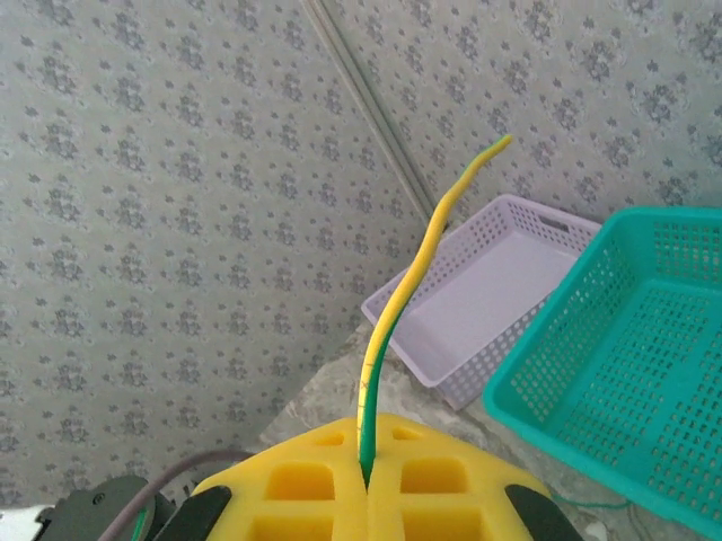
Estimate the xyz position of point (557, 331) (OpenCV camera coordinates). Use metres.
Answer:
(0.240, 0.075, 0.540)

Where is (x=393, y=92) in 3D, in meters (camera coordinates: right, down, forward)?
(0.057, -0.334, 0.823)

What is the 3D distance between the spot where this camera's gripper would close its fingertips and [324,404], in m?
0.707

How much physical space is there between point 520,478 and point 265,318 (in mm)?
792

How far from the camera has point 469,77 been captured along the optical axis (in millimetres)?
673

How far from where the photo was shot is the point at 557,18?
521mm

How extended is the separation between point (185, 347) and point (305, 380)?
0.257 metres

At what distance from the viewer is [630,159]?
0.586m

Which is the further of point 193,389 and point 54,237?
point 193,389

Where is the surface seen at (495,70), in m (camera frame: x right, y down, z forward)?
(0.193, -0.291, 0.633)

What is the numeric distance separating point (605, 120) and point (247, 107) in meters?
0.544

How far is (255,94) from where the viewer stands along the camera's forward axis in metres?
0.742

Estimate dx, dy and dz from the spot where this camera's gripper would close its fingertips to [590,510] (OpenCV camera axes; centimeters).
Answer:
(23.5, 21.2, 35.8)

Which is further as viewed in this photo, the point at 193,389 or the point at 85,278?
the point at 193,389

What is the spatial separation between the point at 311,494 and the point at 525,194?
2.561 feet

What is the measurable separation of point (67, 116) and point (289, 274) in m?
0.421

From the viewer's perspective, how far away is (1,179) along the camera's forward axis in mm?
577

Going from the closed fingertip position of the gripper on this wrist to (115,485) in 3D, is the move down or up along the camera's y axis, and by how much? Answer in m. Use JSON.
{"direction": "down", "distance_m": 0.092}

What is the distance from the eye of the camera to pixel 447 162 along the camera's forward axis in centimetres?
86.3

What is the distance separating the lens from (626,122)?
55.2 centimetres

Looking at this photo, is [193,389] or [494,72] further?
[193,389]

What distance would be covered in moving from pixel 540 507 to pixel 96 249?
2.394 feet

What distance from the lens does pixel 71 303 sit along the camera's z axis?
2.118ft

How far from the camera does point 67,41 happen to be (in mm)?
590

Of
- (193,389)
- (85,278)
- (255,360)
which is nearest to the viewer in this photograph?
(85,278)

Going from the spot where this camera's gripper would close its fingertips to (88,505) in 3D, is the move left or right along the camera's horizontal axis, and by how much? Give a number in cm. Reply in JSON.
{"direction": "left", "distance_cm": 16.0}

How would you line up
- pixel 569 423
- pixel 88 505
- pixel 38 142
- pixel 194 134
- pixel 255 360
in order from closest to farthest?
pixel 88 505 < pixel 569 423 < pixel 38 142 < pixel 194 134 < pixel 255 360
